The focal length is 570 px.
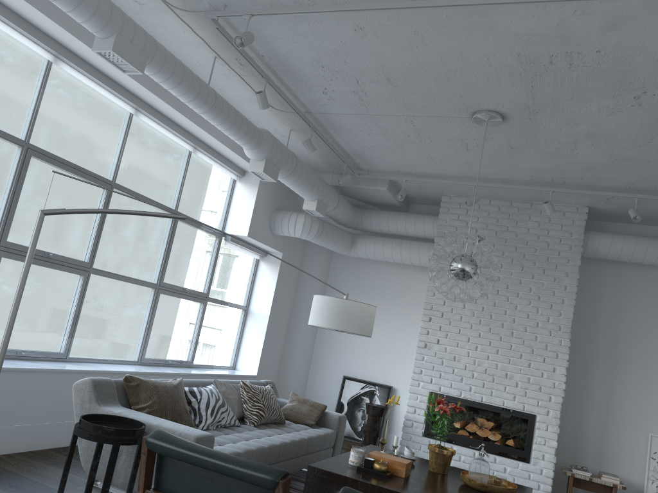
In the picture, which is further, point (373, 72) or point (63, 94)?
point (63, 94)

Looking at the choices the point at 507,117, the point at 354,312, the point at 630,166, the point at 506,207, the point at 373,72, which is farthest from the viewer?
the point at 506,207

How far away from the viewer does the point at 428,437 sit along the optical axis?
6.49 metres

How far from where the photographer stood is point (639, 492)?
20.2ft

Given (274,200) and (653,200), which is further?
(274,200)

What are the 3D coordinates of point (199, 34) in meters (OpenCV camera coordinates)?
(-0.97, -1.59, 4.28)

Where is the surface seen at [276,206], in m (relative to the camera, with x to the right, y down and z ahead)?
(-0.65, -0.50, 7.06)

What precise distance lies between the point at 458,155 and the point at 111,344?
1973cm

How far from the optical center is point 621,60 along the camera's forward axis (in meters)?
3.52

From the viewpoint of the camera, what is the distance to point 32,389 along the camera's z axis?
13.4 ft

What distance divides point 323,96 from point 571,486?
4687 mm

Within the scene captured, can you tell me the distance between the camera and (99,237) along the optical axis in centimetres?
491

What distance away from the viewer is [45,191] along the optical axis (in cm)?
1916

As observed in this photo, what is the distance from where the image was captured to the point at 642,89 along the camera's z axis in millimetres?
3808

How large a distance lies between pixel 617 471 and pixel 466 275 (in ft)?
12.2

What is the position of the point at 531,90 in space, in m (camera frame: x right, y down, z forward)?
(1.46, -1.13, 4.12)

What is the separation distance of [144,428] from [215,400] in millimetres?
1197

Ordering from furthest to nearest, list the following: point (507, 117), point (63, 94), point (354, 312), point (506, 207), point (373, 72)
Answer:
point (63, 94) → point (506, 207) → point (507, 117) → point (373, 72) → point (354, 312)

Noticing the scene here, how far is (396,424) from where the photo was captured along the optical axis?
7.23 metres

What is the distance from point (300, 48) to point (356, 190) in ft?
10.3

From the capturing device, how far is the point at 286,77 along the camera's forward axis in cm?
469

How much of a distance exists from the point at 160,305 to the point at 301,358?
17.2 m

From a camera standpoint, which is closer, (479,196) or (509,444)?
(509,444)
